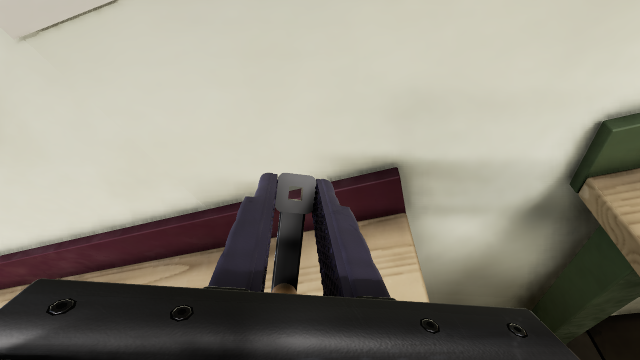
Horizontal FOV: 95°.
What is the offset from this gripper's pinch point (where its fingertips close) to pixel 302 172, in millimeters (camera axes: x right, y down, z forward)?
(-3, -17, 134)

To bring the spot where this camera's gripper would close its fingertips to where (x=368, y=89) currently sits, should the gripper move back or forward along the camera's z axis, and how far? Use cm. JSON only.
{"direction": "forward", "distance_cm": 5.3}

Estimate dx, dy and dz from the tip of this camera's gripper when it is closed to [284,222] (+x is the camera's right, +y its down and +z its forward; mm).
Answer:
(-7, 21, -3)

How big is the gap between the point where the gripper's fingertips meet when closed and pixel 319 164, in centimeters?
12.9

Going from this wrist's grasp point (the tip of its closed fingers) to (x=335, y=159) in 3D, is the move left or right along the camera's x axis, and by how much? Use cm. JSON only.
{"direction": "right", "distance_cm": 3.5}

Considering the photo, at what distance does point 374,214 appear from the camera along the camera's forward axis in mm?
378

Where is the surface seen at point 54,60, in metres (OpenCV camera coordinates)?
(-0.209, -0.094, 0.232)

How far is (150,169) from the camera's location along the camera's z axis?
0.330 metres

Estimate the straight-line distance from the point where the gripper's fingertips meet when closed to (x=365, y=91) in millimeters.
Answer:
118

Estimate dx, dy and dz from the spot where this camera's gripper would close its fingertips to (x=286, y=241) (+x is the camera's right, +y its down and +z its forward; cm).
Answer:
(-0.6, 3.4, -0.3)

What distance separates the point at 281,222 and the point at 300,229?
14 mm

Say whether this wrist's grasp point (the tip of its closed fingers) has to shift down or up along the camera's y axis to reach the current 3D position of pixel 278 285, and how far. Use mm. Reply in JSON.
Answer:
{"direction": "down", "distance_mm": 62}

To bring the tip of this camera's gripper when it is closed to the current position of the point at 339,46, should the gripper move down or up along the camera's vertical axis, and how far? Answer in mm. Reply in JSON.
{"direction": "up", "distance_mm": 113}

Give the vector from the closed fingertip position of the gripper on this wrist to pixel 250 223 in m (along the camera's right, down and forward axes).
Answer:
(-0.013, 0.011, -0.078)

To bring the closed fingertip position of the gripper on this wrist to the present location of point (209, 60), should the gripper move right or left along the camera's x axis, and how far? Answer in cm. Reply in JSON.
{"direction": "left", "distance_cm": 7.1}

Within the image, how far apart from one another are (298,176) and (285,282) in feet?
0.243

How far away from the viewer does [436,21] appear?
21.8 cm

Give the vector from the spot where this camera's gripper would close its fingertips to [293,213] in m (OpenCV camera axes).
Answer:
(-0.001, 0.015, -0.002)

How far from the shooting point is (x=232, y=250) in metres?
0.109

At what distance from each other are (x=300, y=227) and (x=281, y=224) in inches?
0.53
